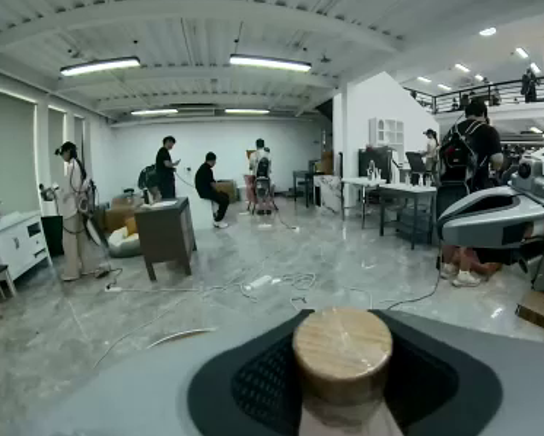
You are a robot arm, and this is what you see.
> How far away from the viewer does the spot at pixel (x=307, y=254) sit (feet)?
About 9.1 feet.
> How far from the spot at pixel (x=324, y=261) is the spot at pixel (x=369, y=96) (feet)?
About 14.5 feet.
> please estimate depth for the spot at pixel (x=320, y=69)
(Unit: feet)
About 12.1 feet.
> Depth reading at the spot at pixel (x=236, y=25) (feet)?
About 7.7 feet.
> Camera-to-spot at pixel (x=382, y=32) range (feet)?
About 7.0 feet.
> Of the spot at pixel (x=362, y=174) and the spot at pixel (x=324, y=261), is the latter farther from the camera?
No.
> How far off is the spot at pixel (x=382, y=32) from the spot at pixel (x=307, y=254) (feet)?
About 10.5 feet.
